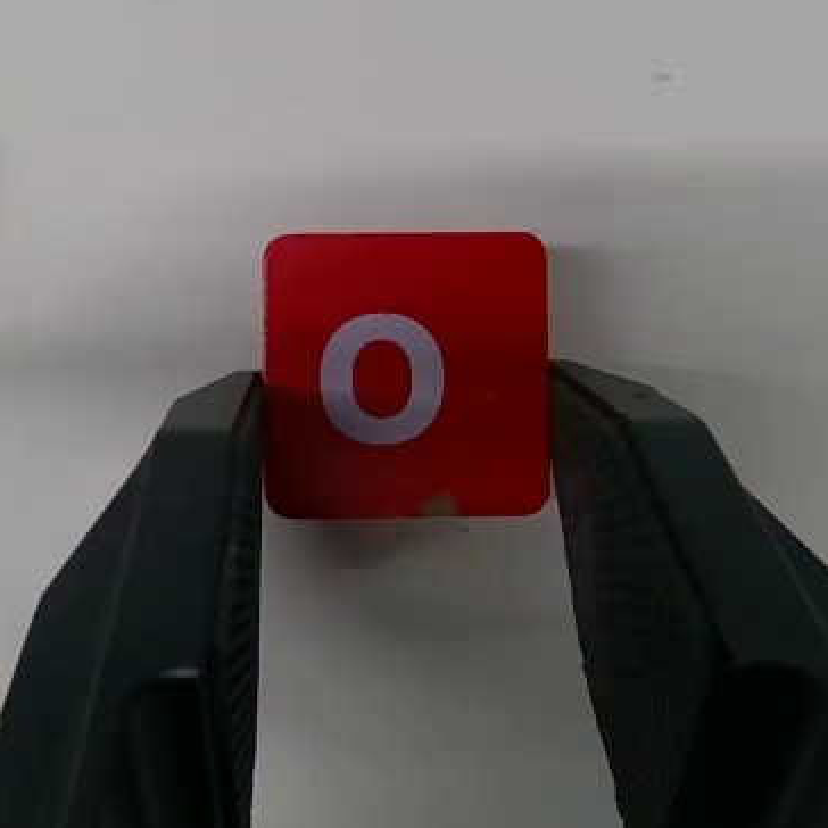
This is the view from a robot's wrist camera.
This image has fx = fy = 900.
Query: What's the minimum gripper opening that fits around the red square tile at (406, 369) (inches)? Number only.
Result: 1.2
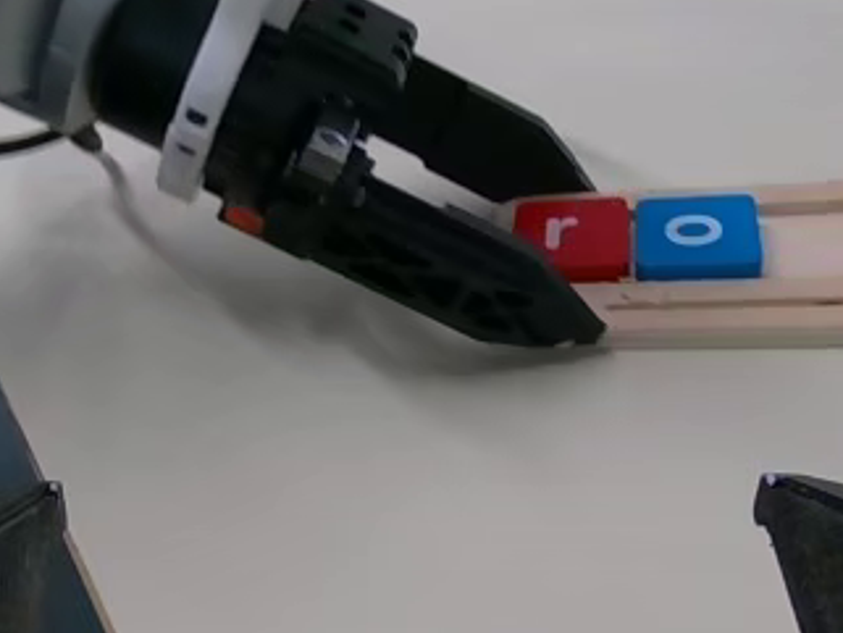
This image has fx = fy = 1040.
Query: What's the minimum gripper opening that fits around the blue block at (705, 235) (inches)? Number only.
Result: 1.2
